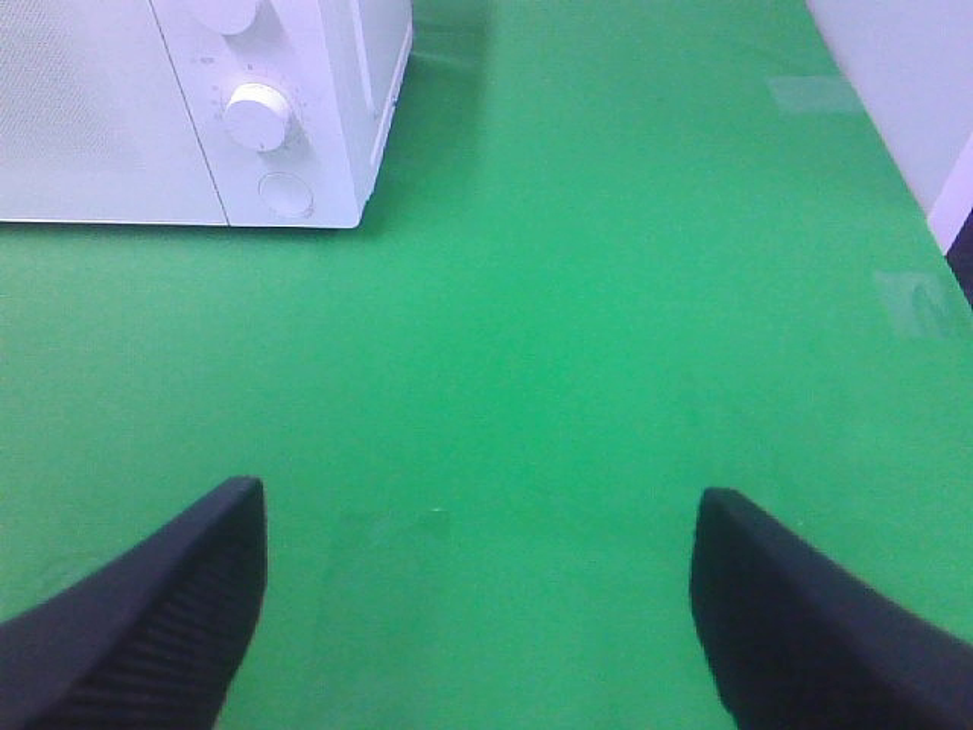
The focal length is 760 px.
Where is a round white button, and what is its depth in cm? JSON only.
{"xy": [259, 113], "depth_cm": 43.9}
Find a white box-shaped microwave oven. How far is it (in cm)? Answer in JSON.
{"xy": [210, 113], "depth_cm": 45.6}
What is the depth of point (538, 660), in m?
0.35
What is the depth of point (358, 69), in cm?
49.2
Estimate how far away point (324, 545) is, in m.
0.39
